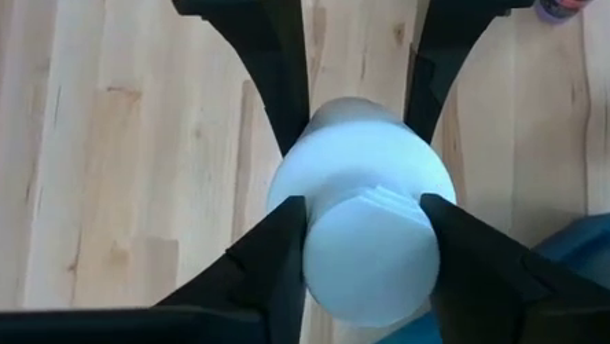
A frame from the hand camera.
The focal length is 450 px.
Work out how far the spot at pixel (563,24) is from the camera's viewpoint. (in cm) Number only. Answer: 33.5
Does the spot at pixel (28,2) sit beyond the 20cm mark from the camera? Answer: yes
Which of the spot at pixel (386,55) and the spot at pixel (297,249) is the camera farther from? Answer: spot at pixel (386,55)
